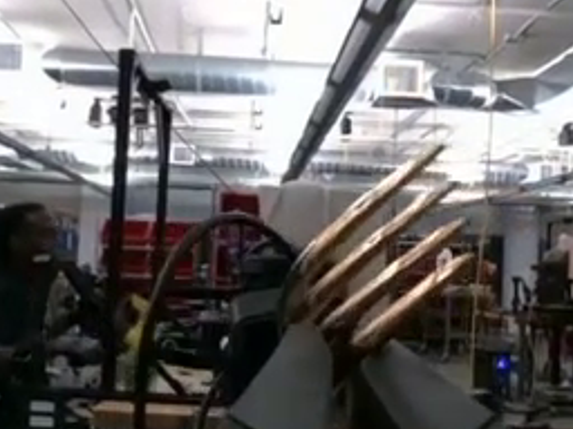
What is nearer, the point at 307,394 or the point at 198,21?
the point at 307,394

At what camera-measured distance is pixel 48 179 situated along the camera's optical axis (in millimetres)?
4732

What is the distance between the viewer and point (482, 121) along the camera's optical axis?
16.129 feet

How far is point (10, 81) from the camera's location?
4.65 m

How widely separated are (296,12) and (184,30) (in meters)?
0.72

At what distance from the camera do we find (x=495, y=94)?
4757 millimetres

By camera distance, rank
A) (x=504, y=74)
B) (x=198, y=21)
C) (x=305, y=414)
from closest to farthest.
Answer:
(x=305, y=414) < (x=198, y=21) < (x=504, y=74)

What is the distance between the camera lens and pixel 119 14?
4.21 m

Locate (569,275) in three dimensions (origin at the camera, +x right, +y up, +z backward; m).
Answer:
(1.810, -0.398, -4.690)

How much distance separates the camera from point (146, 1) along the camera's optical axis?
4038 millimetres

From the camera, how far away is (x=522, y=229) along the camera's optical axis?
190.65 inches

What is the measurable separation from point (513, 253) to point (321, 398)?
4.99m

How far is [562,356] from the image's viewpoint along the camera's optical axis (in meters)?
4.67

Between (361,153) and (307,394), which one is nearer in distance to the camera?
(307,394)

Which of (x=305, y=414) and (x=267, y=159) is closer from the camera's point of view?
(x=305, y=414)

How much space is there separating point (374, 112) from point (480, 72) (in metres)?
0.73

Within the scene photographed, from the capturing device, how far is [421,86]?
4807 millimetres

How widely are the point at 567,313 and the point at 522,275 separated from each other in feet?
1.22

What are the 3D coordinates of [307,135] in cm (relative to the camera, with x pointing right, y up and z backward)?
(13.0, 49.6, -462.7)

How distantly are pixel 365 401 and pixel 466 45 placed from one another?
4.69 meters

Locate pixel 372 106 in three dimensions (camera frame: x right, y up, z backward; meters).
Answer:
(0.563, 0.710, -4.856)

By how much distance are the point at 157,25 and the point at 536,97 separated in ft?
7.94

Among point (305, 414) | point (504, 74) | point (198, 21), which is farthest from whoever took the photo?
point (504, 74)
